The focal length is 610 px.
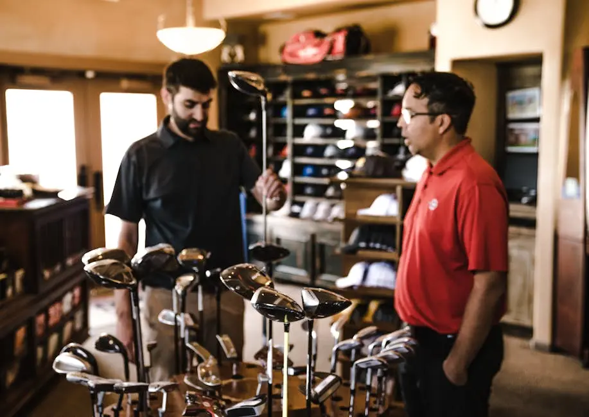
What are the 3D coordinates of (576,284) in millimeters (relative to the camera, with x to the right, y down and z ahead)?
(2046, 552, 4410)

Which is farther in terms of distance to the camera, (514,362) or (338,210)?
(338,210)

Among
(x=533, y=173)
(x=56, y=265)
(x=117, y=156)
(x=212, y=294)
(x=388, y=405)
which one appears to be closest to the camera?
(x=388, y=405)

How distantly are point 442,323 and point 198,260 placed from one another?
878 millimetres

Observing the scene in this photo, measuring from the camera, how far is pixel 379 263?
12.5 feet

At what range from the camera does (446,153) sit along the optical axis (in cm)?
218

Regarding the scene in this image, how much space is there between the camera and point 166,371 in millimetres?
2490

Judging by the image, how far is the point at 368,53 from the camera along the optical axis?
6680 mm

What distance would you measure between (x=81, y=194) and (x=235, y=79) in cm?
293

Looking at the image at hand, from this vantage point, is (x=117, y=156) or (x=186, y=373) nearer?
(x=186, y=373)

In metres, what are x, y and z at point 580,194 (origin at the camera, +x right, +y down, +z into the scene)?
(2.04, -0.10, 4.32)

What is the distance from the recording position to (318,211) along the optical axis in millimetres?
6777

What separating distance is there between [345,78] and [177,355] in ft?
16.9

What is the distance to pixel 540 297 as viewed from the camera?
15.5 feet

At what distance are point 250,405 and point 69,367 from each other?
20.4 inches

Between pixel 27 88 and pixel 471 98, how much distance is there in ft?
17.3

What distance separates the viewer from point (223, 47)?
738 cm

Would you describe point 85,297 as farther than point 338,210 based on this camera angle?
No

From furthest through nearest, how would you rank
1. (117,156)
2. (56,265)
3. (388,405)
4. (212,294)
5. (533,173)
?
(117,156), (533,173), (56,265), (212,294), (388,405)

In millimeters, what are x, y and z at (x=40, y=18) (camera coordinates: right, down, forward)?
(-2498, -1868, 5984)

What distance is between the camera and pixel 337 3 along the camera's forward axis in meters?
6.44

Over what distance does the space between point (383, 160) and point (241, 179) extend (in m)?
1.44

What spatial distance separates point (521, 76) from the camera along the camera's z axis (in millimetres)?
5578
